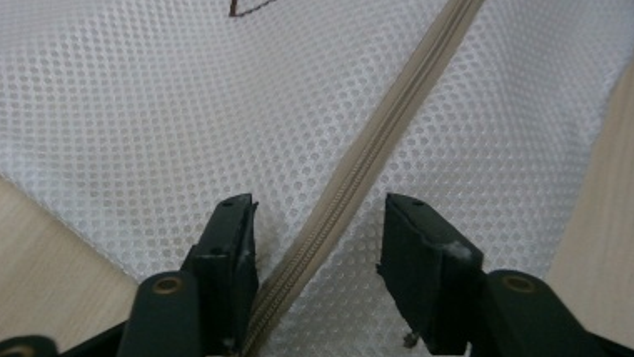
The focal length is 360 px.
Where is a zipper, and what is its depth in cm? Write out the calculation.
Location: (364, 159)
Edge pixels: (338, 168), (367, 186)
Size in the image = √((367 - 338)² + (186 - 168)²) = 34 px
True size ≈ 1.0 cm
Distance = focal length · true size / size in the image = 360 · 1.0 / 34 = 10.6 cm
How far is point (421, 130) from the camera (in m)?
0.11
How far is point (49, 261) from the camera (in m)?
0.12
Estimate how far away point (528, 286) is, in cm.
6.3
